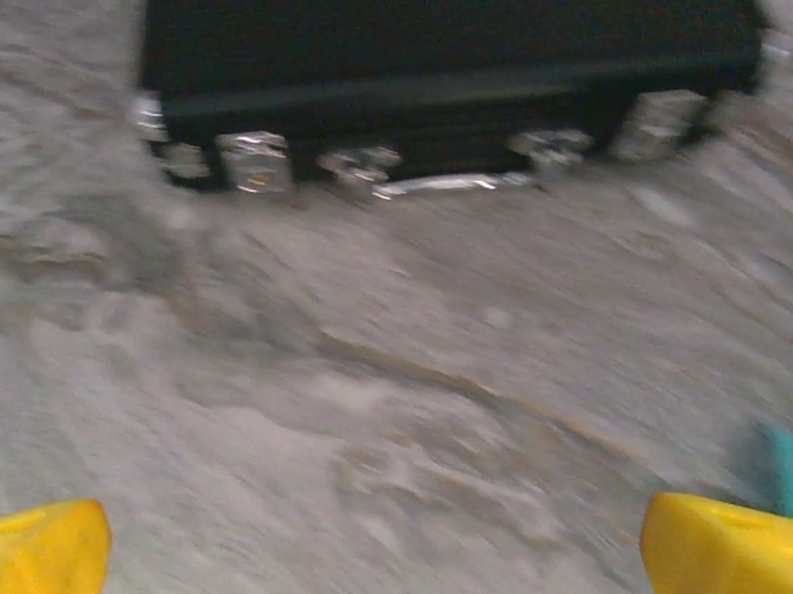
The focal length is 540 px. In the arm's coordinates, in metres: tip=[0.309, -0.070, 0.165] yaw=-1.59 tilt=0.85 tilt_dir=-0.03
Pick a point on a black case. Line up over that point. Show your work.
Black case: at (437, 82)
Spot straight below the gripper: (368, 543)
Offset right in the image ≈ 0.030 m
Offset up in the image ≈ 0.187 m
Image right, in the arm's axes = (cos(yaw), sin(yaw)) = (cos(-1.59), sin(-1.59)) = (-0.019, -1.000)
Image up, in the arm's axes = (-sin(yaw), cos(yaw)) = (1.000, -0.019)
Move = offset right × image right + offset up × image up = 0.030 × (-0.019, -1.000) + 0.187 × (1.000, -0.019) = (0.186, -0.034) m
New position = tip + move = (0.309, -0.070) + (0.186, -0.034) = (0.495, -0.104) m
Length of the move = √(0.186² + (-0.034)²) = 0.189 m
Lined up before the move (within 0.02 m)? 0.189 ≥ 0.02, so no
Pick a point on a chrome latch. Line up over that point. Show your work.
Chrome latch: at (256, 162)
Spot straight below the gripper: (368, 543)
Offset right in the image ≈ -0.053 m
Offset up in the image ≈ 0.166 m
Image right, in the arm's axes = (cos(yaw), sin(yaw)) = (cos(-1.59), sin(-1.59)) = (-0.019, -1.000)
Image up, in the arm's axes = (-sin(yaw), cos(yaw)) = (1.000, -0.019)
Move = offset right × image right + offset up × image up = -0.053 × (-0.019, -1.000) + 0.166 × (1.000, -0.019) = (0.167, 0.050) m
New position = tip + move = (0.309, -0.070) + (0.167, 0.050) = (0.476, -0.020) m
Length of the move = √(0.167² + 0.050²) = 0.174 m
Lined up before the move (within 0.02 m)? 0.174 ≥ 0.02, so no
